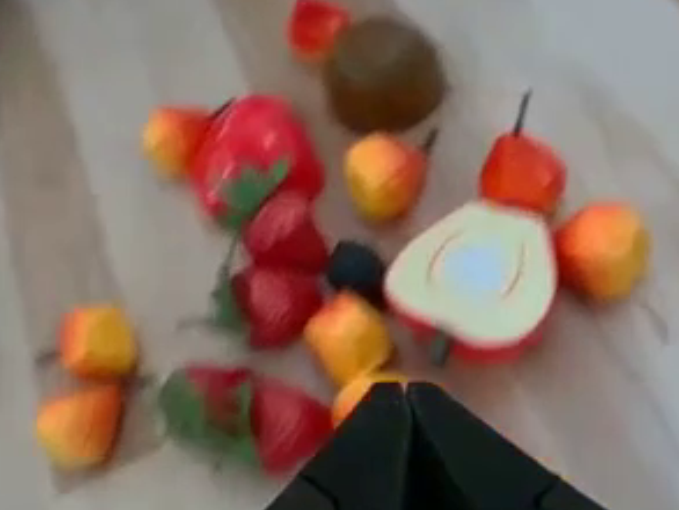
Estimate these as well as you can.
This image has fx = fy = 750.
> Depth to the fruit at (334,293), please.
about 0.285 m
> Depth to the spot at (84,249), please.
about 0.339 m
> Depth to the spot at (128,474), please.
about 0.282 m
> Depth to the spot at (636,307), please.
about 0.259 m
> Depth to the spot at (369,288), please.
about 0.273 m
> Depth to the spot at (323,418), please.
about 0.256 m
